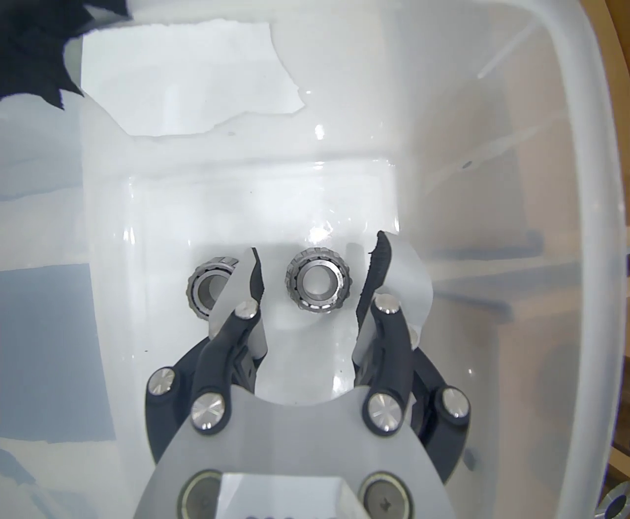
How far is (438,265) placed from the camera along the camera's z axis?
117mm

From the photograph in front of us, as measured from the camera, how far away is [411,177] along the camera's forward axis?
135 millimetres

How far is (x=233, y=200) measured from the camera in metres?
0.144

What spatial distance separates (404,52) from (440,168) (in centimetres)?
9.8

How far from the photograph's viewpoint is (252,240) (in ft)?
0.474

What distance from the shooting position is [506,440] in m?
0.075

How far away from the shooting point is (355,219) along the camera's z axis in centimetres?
14.5

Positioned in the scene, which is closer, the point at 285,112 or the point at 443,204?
the point at 443,204

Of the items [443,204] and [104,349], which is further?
[104,349]

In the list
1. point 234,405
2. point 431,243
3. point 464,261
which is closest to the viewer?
point 234,405

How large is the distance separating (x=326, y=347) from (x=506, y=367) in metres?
0.092

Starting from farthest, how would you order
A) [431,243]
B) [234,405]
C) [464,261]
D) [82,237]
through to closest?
[82,237], [431,243], [464,261], [234,405]

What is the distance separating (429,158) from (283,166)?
8.2 centimetres

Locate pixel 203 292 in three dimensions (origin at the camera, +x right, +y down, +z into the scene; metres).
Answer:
(-0.058, 0.023, 0.132)

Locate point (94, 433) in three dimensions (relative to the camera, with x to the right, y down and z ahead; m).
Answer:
(-0.142, 0.122, 0.145)

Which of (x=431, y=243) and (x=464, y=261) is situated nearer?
(x=464, y=261)

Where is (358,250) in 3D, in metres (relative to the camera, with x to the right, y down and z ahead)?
(0.031, 0.000, 0.145)

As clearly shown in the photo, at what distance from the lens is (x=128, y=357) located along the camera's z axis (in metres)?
0.144

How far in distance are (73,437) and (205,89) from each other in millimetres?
249

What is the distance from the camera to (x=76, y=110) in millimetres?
144

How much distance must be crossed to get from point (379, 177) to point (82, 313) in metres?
0.205

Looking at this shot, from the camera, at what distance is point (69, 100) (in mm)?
144
